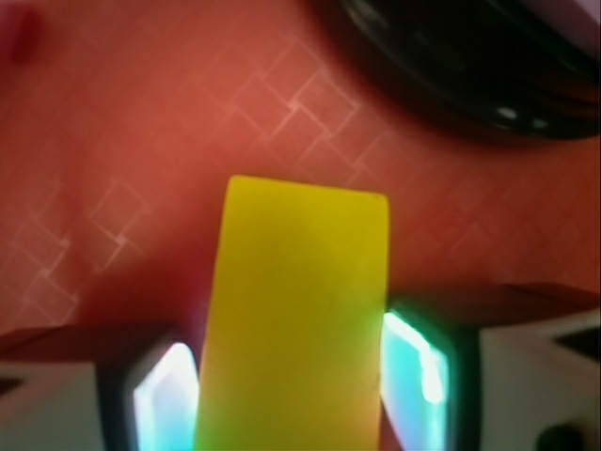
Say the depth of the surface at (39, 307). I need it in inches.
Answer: 2.4 in
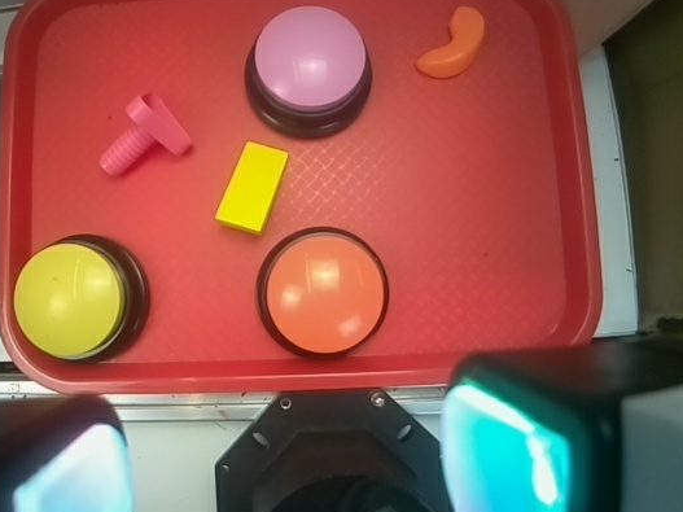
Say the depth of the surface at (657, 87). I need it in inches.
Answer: 11.7 in
